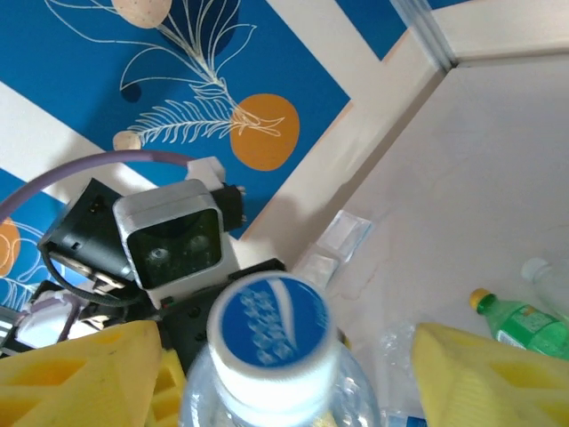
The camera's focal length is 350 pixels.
1. Which item is farther from the fingertips of the robot's gripper, the blue-capped bottle at (273, 366) or the green bottle at (516, 324)?
the green bottle
2. In this wrist-camera shot, is the blue-capped bottle at (273, 366) to the right or the left of the cap at (532, 264)?
left
3. Camera-relative depth: does the cap at (532, 264) move closer or farther to get to the blue-capped bottle at (273, 366)?
closer
